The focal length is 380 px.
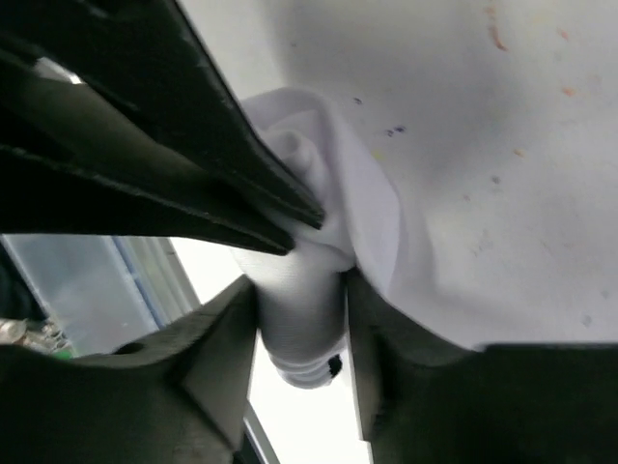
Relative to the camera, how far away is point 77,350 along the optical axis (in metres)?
0.603

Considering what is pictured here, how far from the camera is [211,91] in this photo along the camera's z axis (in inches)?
2.44

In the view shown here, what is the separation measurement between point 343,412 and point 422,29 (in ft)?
0.595

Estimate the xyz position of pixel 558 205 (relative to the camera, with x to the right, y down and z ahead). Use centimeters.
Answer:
(6.4, -0.7, 9.9)

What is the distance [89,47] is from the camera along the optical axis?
4.7cm

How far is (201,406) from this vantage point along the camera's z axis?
0.077 meters

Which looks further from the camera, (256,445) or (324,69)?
(256,445)

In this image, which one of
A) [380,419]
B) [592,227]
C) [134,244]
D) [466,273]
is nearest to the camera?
[380,419]

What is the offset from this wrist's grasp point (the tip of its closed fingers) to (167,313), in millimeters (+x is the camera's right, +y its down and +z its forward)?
(-112, 47, 148)

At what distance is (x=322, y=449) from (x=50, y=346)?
60.0 cm

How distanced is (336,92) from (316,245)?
52 millimetres

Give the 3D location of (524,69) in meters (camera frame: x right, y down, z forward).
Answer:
(0.051, -0.039, 0.091)

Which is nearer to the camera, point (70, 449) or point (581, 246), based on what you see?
point (70, 449)

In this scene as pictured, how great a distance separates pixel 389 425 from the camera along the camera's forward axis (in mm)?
66

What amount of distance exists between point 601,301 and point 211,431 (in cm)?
10.5

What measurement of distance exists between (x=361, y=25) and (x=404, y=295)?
3.64 inches

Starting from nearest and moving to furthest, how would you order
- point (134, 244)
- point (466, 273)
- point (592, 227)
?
1. point (592, 227)
2. point (466, 273)
3. point (134, 244)

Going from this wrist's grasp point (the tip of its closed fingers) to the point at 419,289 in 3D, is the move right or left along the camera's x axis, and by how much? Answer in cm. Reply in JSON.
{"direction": "right", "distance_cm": 4.2}

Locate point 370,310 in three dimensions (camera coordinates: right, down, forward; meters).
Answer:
(0.014, 0.021, 0.100)

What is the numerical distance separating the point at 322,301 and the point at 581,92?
0.298 ft

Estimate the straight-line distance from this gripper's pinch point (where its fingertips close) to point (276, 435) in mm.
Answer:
175

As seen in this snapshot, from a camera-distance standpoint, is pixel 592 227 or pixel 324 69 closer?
pixel 592 227

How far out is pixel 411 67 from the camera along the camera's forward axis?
0.108 metres

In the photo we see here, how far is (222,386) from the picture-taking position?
0.304 feet

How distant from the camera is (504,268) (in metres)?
0.114

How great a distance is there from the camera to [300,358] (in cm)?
13.6

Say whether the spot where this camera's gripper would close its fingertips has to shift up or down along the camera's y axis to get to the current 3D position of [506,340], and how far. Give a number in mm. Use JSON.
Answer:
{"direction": "down", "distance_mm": 18}
